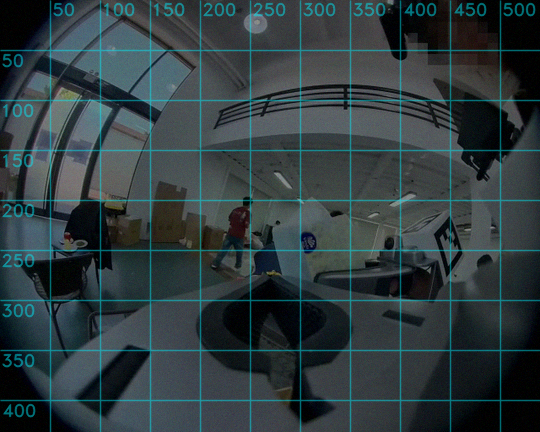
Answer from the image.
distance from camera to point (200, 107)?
Somewhere near 2.52m.

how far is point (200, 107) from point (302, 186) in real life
About 3.91m, straight-line.

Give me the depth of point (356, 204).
Looks like 4.17m.

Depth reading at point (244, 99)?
That's 2.83m.

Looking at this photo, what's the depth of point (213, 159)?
Estimated at 3.33m.

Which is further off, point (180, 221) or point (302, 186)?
I think point (302, 186).

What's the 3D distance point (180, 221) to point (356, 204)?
Straight line: 5.56m.

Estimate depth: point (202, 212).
Roughly 3.38m.

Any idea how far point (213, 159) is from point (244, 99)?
Roughly 1.91m in a straight line.

